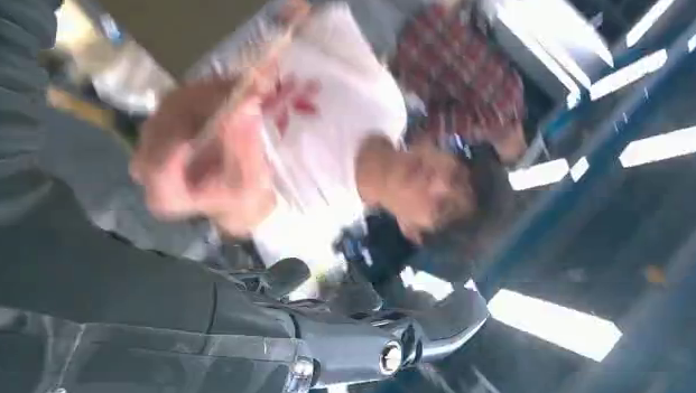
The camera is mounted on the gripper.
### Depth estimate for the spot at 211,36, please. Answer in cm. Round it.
34 centimetres

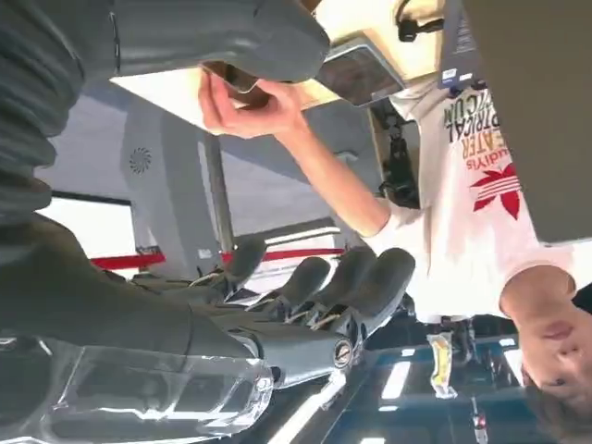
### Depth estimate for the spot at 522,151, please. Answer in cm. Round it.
24 centimetres

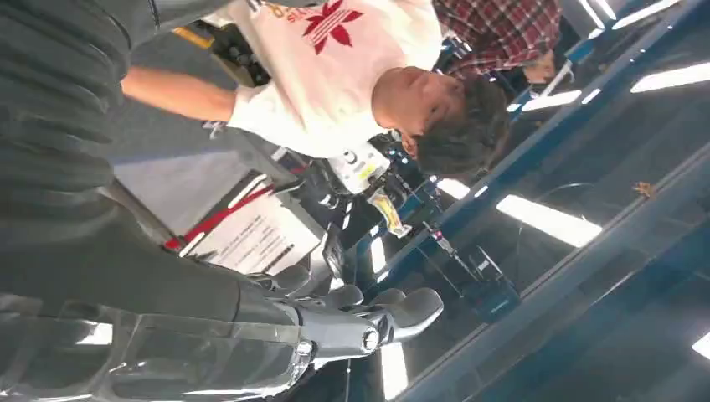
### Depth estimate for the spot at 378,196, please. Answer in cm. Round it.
200 centimetres

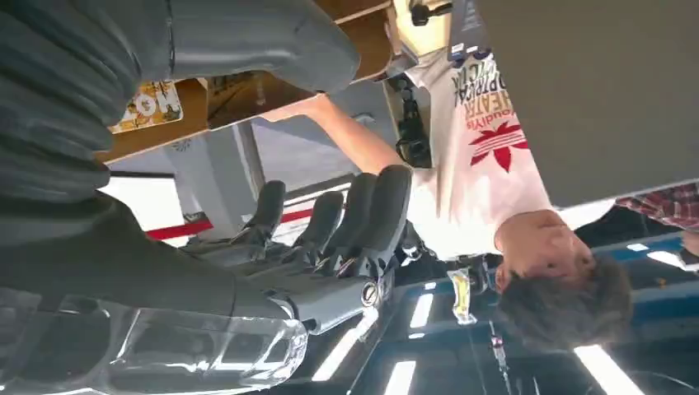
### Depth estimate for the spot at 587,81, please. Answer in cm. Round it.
25 centimetres

